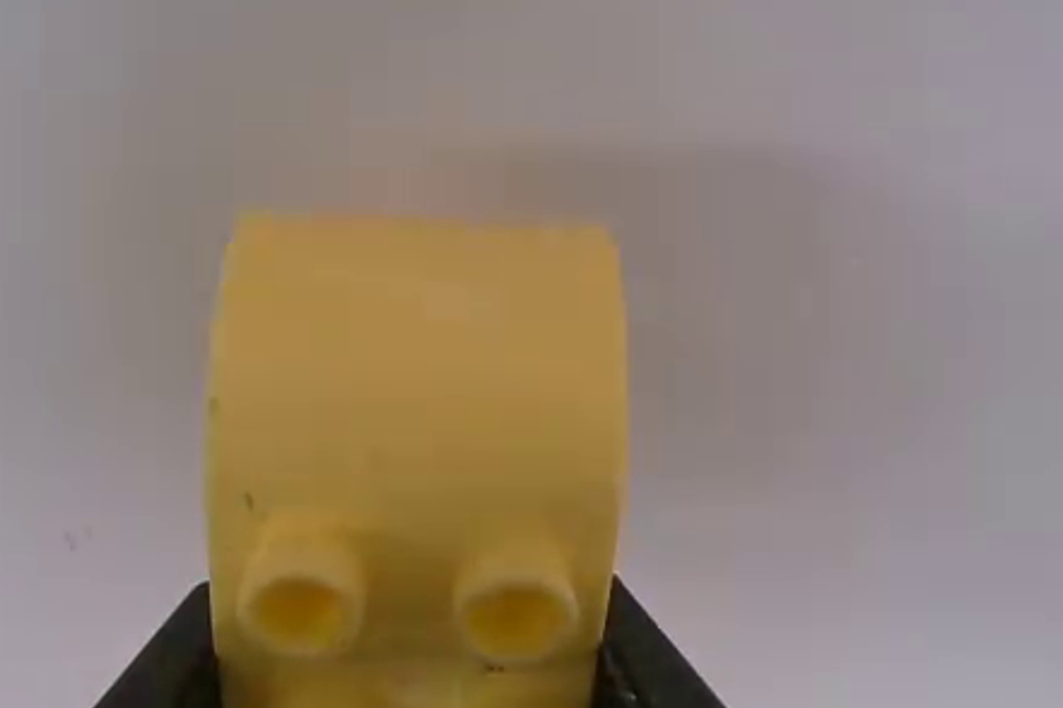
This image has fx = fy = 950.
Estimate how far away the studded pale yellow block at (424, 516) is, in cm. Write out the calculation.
True size ≈ 3.3 cm
Endpoints: (209, 508), (618, 524)
Size in the image = sqrt((618 - 209)^2 + (524 - 508)^2) = 409 px
Distance from the camera = focal length * true size / size in the image = 950 * 3.3 / 409 = 7.7 cm
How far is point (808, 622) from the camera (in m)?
0.144
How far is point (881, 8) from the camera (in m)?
0.100
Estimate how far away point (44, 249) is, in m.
0.108
